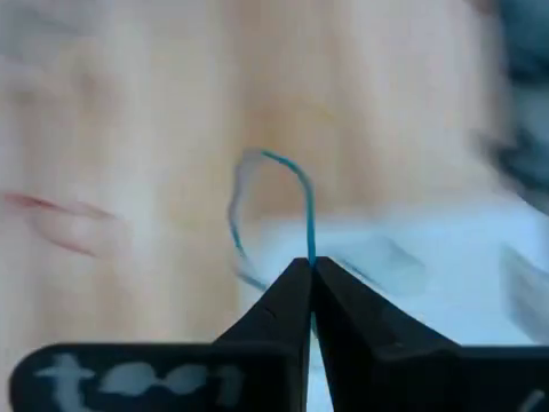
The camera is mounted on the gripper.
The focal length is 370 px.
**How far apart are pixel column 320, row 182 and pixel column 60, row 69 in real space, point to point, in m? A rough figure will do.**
It comes to 0.21 meters.

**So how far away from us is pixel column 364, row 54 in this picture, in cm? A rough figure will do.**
The depth is 31 centimeters.

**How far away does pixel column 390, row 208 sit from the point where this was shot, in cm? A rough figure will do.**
Roughly 31 centimeters from the viewpoint.

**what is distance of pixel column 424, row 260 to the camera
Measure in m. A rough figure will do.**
Depth: 0.31 meters.

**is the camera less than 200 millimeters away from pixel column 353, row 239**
No.

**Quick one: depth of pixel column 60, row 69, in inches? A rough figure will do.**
11 inches.

